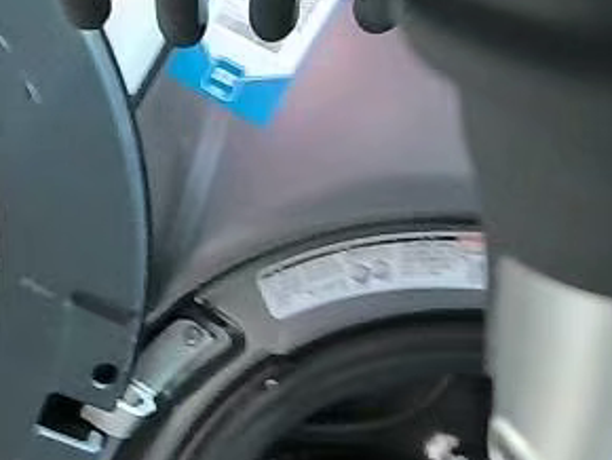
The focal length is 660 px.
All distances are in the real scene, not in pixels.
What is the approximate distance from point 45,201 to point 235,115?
0.099 m

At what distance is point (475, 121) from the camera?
0.076 m

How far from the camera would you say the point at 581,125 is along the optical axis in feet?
0.225

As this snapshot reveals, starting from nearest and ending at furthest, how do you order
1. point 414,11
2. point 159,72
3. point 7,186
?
point 414,11 → point 7,186 → point 159,72

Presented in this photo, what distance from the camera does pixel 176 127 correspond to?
0.299 m

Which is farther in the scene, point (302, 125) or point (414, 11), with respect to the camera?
point (302, 125)

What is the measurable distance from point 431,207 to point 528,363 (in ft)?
0.679

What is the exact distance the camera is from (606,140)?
6.9 cm

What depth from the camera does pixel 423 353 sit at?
29.3 centimetres

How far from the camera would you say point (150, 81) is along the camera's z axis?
29.8cm

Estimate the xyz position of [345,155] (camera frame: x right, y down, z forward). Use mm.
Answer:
(16, -33, 301)

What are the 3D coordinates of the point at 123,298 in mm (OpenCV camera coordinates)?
(-72, 27, 255)

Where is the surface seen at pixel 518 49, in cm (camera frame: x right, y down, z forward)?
(1.9, -1.7, 6.5)

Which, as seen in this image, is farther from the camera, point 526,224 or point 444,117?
point 444,117

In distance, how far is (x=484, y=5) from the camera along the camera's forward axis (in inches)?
2.51

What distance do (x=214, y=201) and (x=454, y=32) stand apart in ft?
0.791

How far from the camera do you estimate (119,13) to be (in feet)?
0.922

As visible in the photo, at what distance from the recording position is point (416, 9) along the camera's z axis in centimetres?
6.8

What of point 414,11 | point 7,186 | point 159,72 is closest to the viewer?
point 414,11

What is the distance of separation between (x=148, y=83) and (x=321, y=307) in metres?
0.129

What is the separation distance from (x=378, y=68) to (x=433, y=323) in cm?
11.2

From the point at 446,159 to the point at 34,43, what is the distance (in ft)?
0.584

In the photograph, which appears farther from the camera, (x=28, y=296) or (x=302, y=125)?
(x=302, y=125)
